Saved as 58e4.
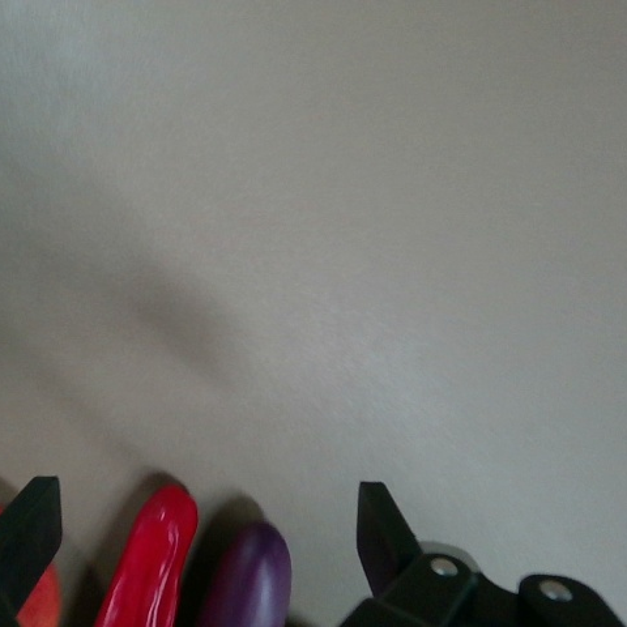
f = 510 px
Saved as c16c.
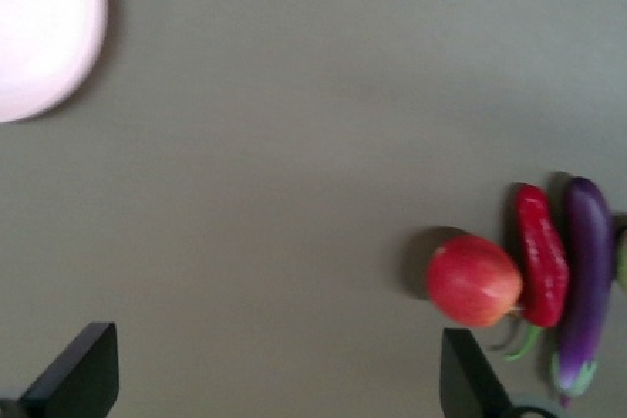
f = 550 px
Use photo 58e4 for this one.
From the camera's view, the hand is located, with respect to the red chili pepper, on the right.
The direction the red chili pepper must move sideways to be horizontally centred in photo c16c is left.
